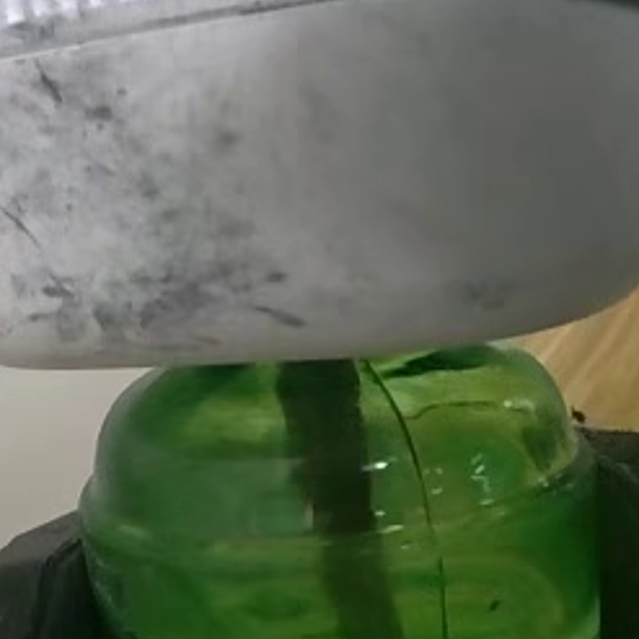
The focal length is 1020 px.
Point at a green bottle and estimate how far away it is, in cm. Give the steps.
Location: (340, 552)
Edges: (105, 623), (595, 588)
Span in the image = sqrt((595 - 105)**2 + (623 - 588)**2) = 491 px
Actual span ~ 3.9 cm
Depth = focal length * actual span / span in the image = 1020 * 3.9 / 491 = 8.1 cm
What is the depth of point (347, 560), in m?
0.074
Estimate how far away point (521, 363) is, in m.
0.083
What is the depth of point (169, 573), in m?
0.076
